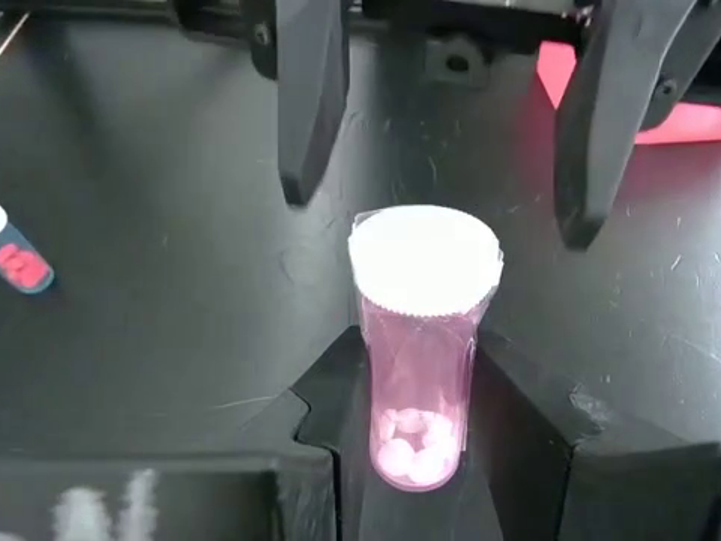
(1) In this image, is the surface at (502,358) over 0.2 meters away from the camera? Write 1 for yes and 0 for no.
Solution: 0
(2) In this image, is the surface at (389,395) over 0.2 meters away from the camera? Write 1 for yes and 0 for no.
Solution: 0
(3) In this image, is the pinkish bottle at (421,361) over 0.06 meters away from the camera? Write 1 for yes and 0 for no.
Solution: 1
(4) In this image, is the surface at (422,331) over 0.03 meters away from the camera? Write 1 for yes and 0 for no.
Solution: 1
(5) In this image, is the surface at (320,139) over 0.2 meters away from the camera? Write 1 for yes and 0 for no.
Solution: 0
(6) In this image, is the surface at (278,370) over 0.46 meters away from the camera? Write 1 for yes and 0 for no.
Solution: 0
